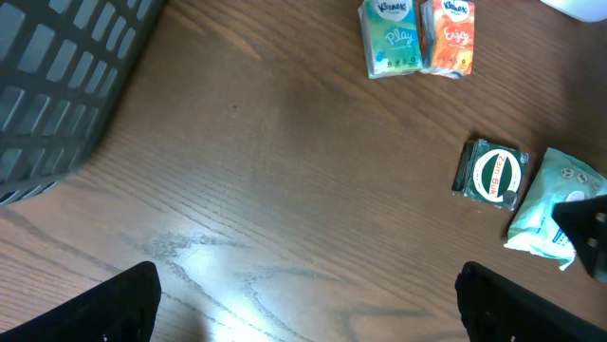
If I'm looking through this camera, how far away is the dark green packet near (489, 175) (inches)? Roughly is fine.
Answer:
13 inches, roughly.
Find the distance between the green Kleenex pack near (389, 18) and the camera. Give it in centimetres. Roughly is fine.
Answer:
30 centimetres from the camera.
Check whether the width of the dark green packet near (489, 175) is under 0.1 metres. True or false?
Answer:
true
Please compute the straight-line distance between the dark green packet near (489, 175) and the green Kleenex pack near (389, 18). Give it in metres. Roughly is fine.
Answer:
Somewhere around 0.19 metres.
